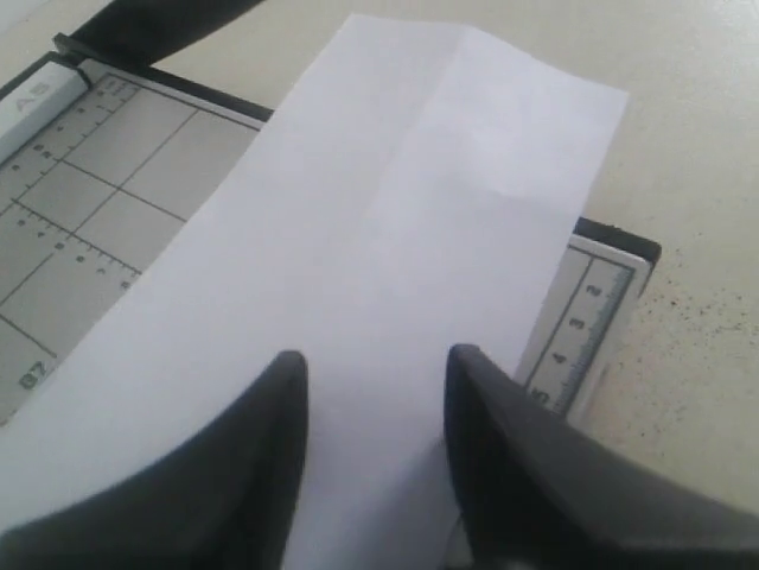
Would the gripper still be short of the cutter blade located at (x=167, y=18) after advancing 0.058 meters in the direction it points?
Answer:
yep
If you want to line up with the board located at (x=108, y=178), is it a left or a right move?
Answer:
Hmm, left.
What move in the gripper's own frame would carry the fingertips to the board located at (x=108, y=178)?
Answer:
The TCP reaches the board located at (x=108, y=178) after a tool-frame translation of 0.090 meters to the left, 0.028 meters up and 0.090 meters forward.
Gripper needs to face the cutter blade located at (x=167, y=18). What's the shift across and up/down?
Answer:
Translate 0.068 meters to the left and 0.077 meters up.
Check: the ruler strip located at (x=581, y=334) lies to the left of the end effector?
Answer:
nope
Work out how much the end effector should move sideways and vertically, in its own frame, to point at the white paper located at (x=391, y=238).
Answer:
The in-plane displacement from the gripper axis to the white paper located at (x=391, y=238) amounts to 0.002 meters to the right and 0.022 meters up.
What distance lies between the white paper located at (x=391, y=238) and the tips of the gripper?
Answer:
Estimated at 0.052 meters.
